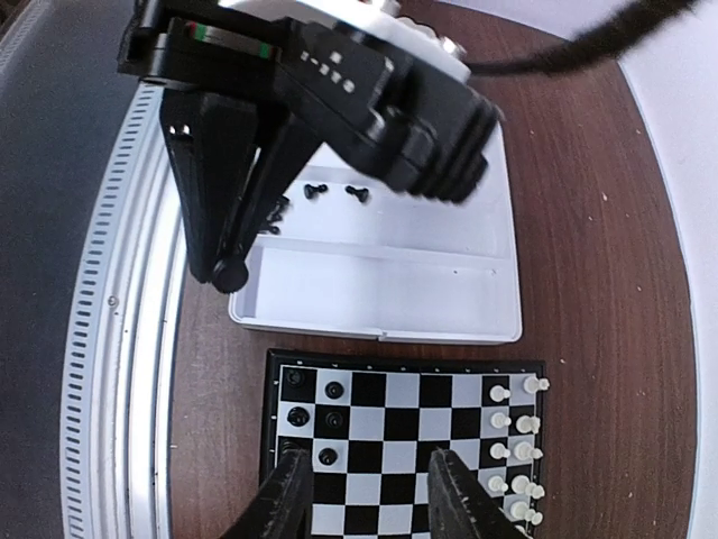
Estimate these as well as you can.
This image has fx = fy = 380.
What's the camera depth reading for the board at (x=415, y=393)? approx. 337mm
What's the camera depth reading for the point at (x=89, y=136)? approx. 373mm
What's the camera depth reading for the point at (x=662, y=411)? approx. 387mm
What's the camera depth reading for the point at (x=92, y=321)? approx. 318mm
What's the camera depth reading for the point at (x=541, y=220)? approx. 434mm
